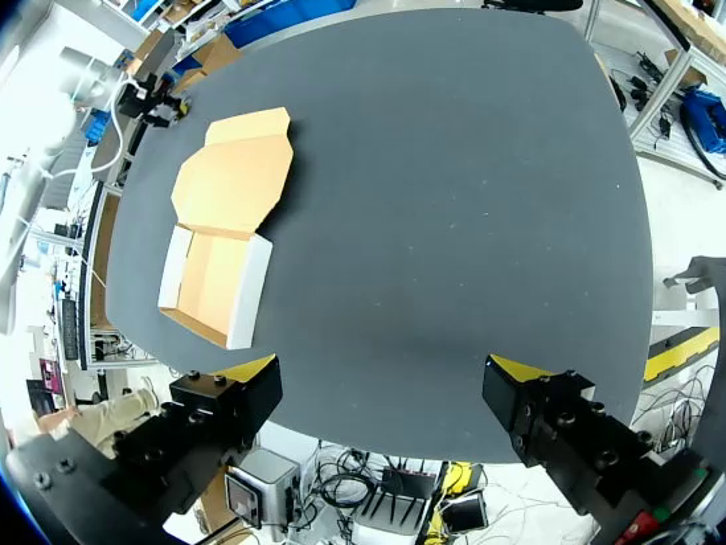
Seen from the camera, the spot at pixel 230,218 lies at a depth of 33 cm.
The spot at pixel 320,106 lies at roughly 36 cm from the camera.
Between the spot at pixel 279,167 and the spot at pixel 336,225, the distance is 10 cm.
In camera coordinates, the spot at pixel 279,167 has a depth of 31 cm.
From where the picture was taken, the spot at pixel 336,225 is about 32 cm away.
